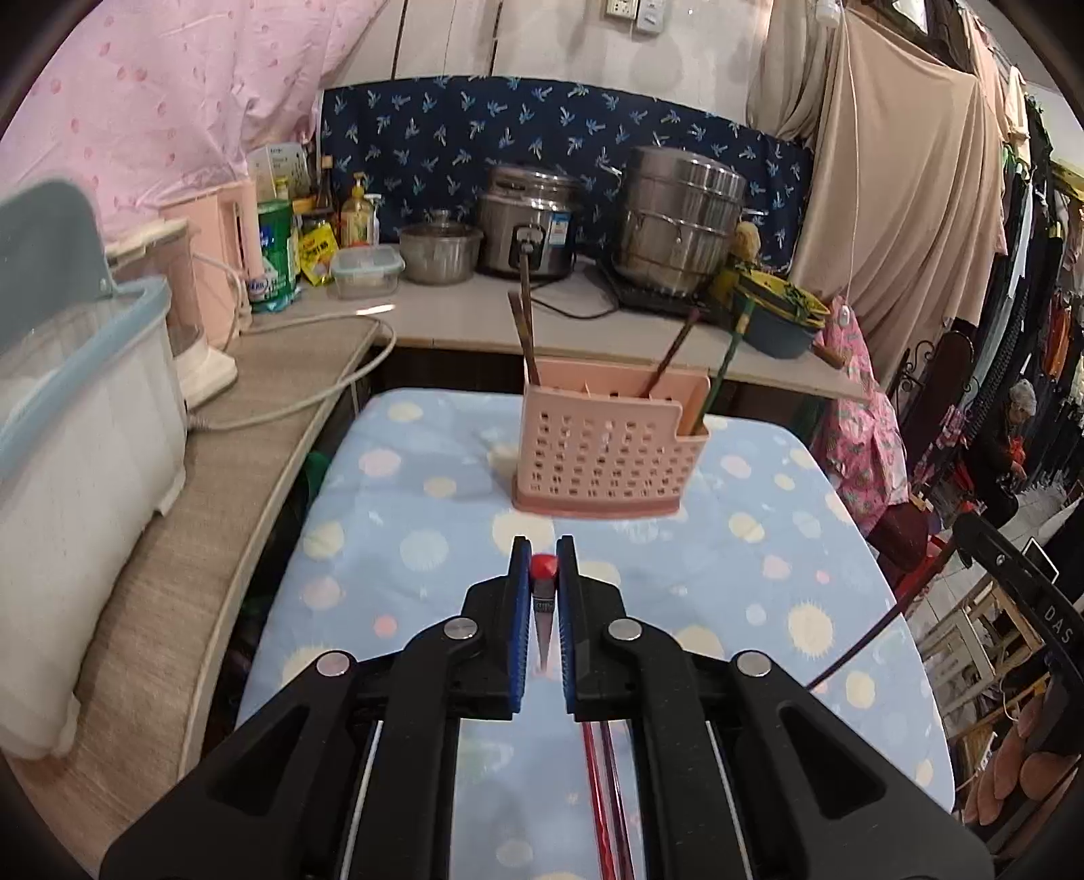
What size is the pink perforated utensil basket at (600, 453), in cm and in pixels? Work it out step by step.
True span: about 15.9 cm
Edge pixels: (605, 518), (619, 363)
Apparent span = sqrt((619 - 605)^2 + (518 - 363)^2) = 156 px
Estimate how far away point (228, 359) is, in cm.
41.4
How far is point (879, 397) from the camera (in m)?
0.904
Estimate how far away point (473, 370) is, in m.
0.713
